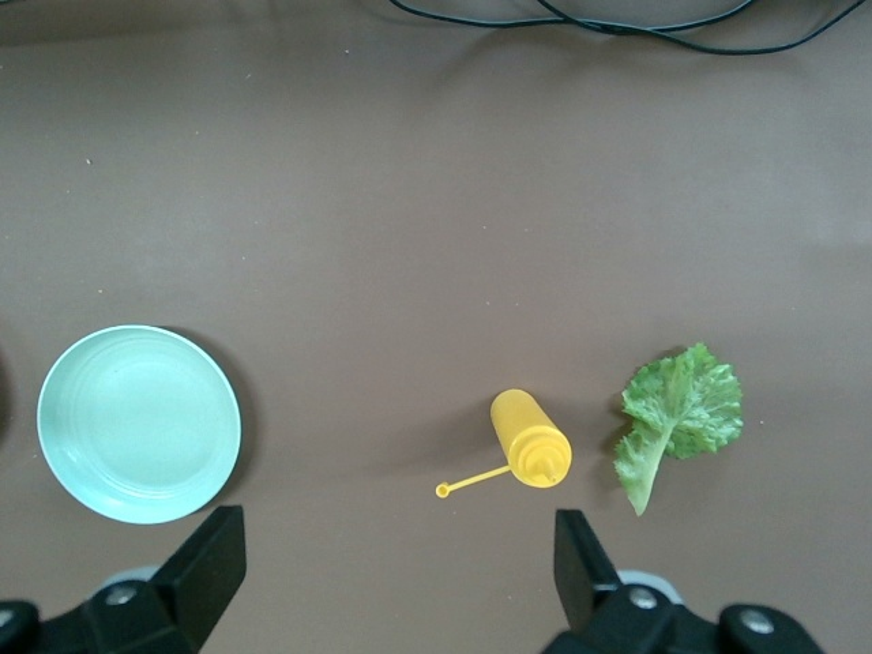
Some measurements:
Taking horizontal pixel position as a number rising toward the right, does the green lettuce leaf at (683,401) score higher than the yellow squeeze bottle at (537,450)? yes
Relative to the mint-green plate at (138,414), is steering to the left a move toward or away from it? toward
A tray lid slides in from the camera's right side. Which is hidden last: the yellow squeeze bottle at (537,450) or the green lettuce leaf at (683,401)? the yellow squeeze bottle
